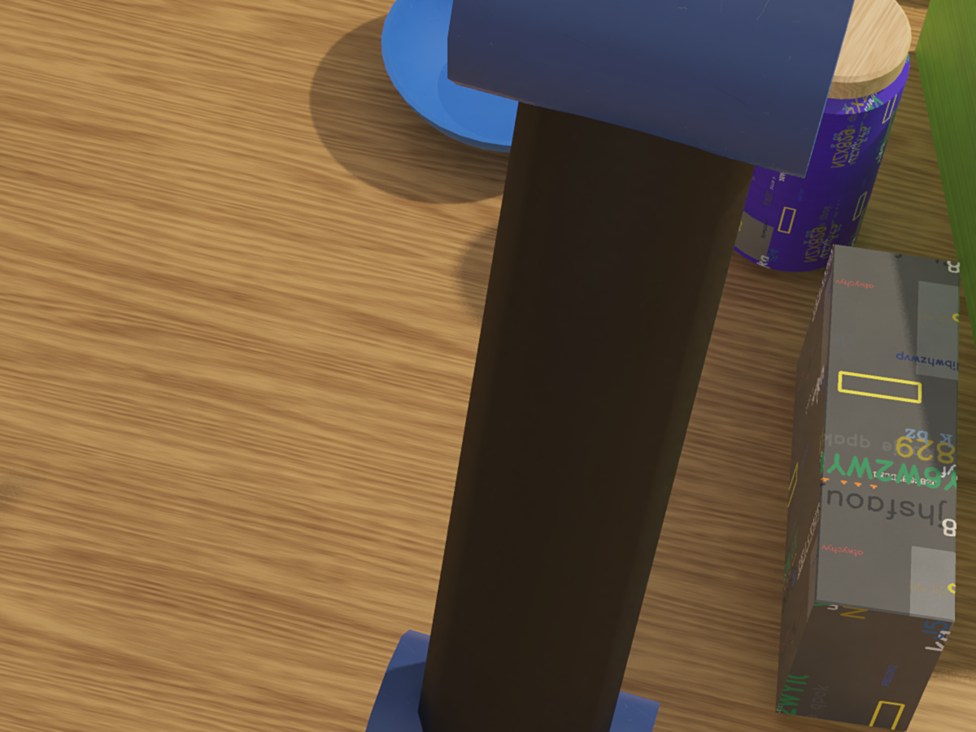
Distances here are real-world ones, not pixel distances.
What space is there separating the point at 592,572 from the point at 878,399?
1.096ft

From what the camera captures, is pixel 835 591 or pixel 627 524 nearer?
pixel 627 524

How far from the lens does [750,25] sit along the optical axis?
638mm

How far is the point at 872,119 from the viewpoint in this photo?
1.182m

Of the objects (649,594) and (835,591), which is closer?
(835,591)

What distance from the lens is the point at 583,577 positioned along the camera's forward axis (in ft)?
2.663

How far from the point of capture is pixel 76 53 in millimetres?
1321

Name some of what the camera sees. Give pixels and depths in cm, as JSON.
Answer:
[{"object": "box", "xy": [872, 491], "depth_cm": 108.2}]

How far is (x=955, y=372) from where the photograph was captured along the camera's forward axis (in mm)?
1123

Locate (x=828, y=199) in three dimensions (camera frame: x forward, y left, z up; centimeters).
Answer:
(122.2, -16.2, 7.9)

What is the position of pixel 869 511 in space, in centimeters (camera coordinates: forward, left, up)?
(107.6, -16.0, -6.1)

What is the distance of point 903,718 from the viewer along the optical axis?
1115mm

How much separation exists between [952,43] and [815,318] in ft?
0.642

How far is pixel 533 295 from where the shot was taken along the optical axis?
0.736 m

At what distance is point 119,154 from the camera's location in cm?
128.3

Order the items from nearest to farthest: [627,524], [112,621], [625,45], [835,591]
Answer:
1. [625,45]
2. [627,524]
3. [835,591]
4. [112,621]

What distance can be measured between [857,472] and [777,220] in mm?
190

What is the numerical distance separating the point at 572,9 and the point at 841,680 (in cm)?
51.9
